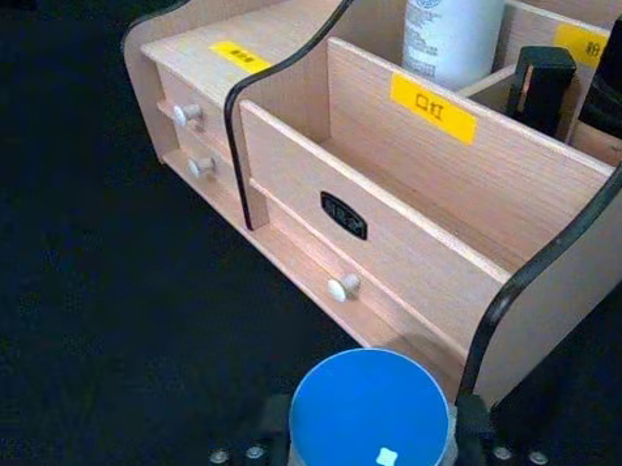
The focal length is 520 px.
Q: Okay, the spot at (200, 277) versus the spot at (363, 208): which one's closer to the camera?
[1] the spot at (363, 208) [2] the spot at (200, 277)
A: [1] the spot at (363, 208)
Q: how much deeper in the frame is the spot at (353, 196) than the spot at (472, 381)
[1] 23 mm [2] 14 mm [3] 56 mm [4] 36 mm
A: [4] 36 mm
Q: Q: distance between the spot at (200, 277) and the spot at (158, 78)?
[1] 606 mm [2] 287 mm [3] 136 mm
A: [3] 136 mm
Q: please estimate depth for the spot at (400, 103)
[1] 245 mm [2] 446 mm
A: [1] 245 mm
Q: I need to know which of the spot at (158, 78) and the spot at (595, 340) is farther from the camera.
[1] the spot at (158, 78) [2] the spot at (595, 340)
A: [1] the spot at (158, 78)
